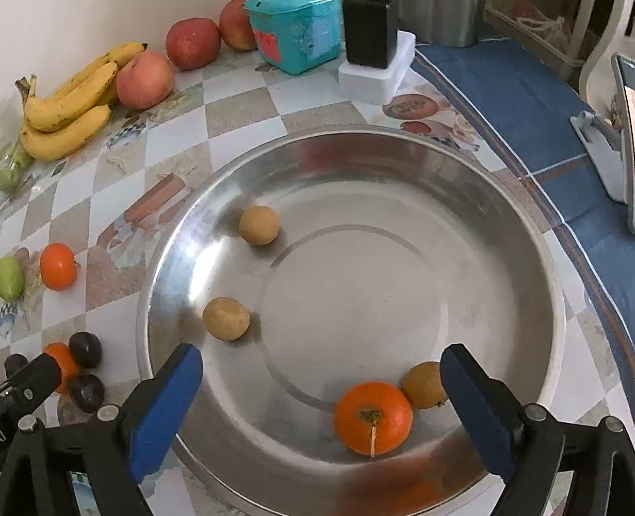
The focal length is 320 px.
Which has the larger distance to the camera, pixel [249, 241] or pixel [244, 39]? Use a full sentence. Of pixel [249, 241] and pixel [244, 39], the more distant from the viewpoint is pixel [244, 39].
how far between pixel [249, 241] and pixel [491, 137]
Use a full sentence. The 3D distance between pixel [249, 241] and pixel [491, 137] comes to 21.4 centimetres.
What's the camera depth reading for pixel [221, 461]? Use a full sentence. From the lens, pixel [221, 461] is about 12.8 centimetres away.
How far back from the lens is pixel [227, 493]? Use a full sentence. From where the picture was taken, pixel [227, 493] is about 11.2 centimetres away.
